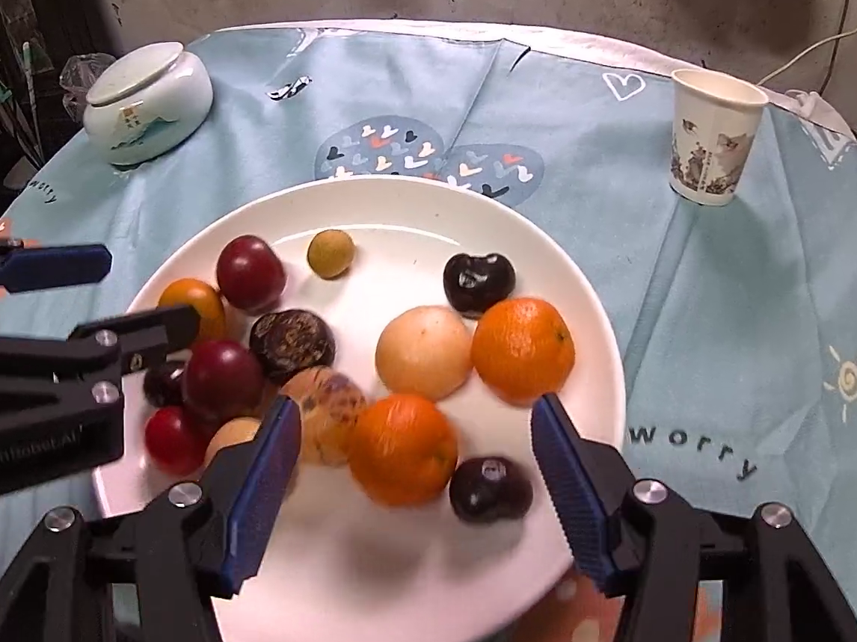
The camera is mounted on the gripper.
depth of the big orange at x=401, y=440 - 16 cm
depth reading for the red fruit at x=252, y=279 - 23 cm
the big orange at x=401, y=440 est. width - 4 cm
